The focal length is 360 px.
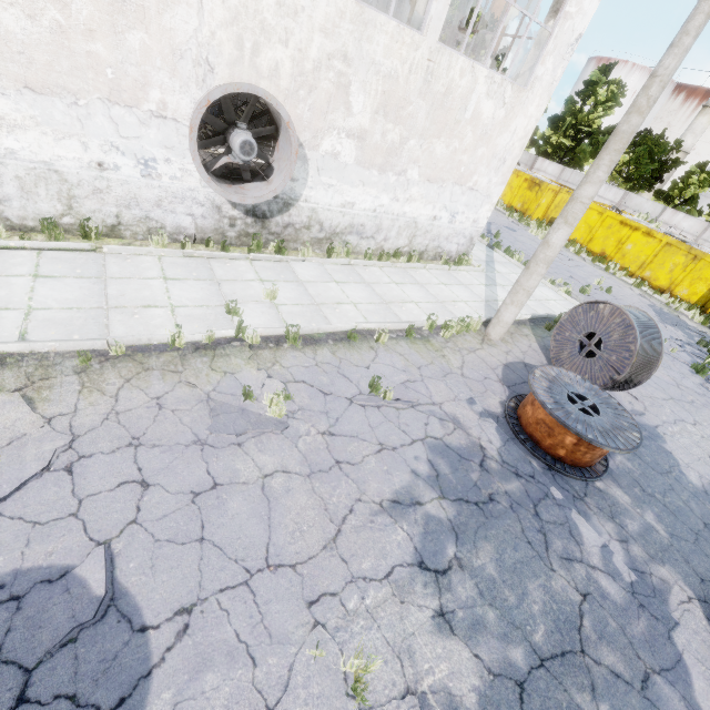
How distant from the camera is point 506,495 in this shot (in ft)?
17.9

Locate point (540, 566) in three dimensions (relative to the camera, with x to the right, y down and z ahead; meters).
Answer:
(2.46, 2.80, 4.70)

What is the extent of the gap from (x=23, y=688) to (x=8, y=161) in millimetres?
7890

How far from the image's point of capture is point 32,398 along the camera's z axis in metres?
4.44

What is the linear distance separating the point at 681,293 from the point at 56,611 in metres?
26.3

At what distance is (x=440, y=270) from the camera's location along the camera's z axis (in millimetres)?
12438

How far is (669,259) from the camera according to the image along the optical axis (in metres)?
19.4

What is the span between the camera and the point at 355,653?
11.1 ft

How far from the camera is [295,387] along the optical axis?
5.93 meters

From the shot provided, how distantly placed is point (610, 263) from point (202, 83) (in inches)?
931

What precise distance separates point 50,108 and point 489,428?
9.60 m

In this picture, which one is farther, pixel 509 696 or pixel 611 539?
pixel 611 539

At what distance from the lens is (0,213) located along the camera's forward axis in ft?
22.0

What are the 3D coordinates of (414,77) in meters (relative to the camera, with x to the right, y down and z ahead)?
(1.43, -6.70, 8.55)

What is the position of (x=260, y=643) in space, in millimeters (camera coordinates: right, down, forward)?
(-871, 2655, 3262)

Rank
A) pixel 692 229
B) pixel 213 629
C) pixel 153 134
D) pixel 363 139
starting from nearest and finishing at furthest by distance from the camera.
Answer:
pixel 213 629
pixel 153 134
pixel 363 139
pixel 692 229

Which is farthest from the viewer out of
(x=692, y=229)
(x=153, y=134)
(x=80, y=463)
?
(x=692, y=229)

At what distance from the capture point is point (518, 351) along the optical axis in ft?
30.7

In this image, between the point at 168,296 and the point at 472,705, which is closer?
the point at 472,705

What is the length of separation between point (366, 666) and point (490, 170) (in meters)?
12.9

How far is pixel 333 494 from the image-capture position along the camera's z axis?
4.63 meters

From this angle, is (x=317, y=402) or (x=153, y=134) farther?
(x=153, y=134)

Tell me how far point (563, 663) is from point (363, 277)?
8562 millimetres
